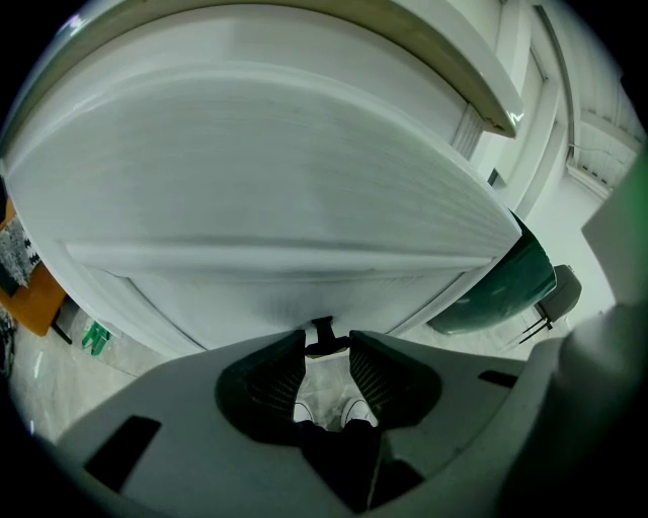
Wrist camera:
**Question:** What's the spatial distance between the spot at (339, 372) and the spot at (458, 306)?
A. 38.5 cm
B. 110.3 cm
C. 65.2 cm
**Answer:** C. 65.2 cm

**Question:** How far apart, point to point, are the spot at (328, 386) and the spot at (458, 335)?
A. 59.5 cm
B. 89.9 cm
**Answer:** B. 89.9 cm

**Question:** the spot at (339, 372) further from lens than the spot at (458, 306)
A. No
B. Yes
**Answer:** A. No

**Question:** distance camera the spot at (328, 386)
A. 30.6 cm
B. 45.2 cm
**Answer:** B. 45.2 cm

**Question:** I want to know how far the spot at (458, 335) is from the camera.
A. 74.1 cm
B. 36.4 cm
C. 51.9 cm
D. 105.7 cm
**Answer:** A. 74.1 cm

